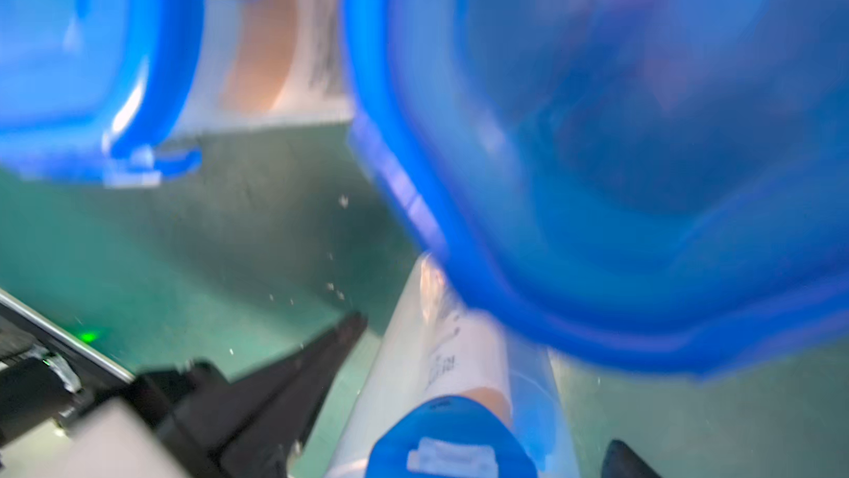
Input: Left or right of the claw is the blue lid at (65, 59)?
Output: Left, that's it.
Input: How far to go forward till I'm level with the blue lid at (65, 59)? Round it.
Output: Roughly 1 cm.
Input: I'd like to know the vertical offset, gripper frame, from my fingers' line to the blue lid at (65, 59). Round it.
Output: 9 cm up in the tool frame.
